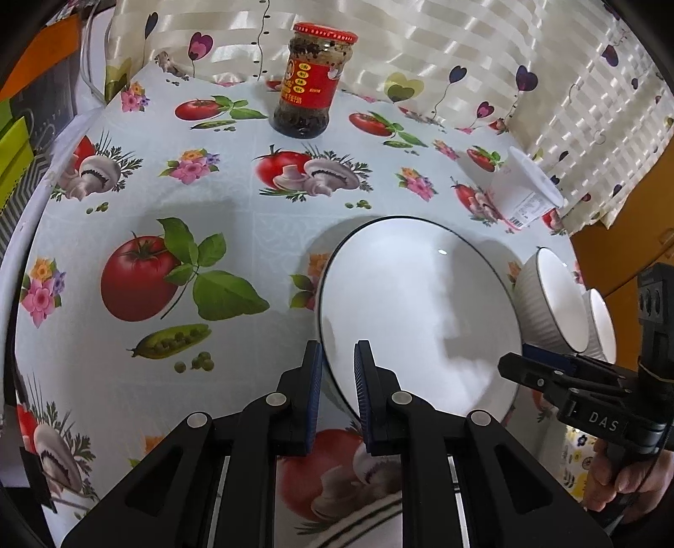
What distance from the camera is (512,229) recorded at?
0.319m

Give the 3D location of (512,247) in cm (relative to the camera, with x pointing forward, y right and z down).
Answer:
(29.3, 24.3, -4.8)

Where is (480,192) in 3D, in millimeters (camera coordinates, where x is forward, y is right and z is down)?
(336, 224, -138)

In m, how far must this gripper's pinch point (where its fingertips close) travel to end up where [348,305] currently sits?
0.044

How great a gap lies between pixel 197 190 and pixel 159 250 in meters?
0.066

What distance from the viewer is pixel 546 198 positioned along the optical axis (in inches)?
9.79

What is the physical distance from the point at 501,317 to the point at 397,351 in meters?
0.106

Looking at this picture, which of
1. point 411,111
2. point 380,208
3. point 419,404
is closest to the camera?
point 419,404

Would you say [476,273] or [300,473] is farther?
[476,273]

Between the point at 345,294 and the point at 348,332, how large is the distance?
2.5cm

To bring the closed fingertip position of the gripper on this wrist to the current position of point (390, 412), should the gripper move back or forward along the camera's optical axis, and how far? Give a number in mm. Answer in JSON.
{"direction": "back", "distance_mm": 57}

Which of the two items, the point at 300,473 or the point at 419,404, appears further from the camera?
the point at 300,473

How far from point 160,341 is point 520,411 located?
1.000 feet

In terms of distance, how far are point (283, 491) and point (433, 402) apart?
0.117 metres

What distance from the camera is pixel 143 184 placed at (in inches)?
6.96

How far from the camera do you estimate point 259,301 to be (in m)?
0.164

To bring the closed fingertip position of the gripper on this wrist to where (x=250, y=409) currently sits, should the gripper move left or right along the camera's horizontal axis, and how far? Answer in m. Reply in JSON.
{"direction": "left", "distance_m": 0.026}

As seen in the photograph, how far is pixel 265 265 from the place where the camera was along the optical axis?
0.580 ft

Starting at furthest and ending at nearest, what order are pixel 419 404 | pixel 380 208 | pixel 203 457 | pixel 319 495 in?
pixel 380 208, pixel 319 495, pixel 419 404, pixel 203 457

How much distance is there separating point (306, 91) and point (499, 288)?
0.874ft

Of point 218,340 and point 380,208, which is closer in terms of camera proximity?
point 218,340

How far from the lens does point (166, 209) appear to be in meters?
0.173

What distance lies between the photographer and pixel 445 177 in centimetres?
31.6

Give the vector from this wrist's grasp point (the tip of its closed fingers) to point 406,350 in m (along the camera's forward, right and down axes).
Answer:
(0.046, 0.051, 0.014)

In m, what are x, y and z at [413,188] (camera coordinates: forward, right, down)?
(0.275, 0.090, -0.109)

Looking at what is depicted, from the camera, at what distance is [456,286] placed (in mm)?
210

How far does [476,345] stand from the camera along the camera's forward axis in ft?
0.637
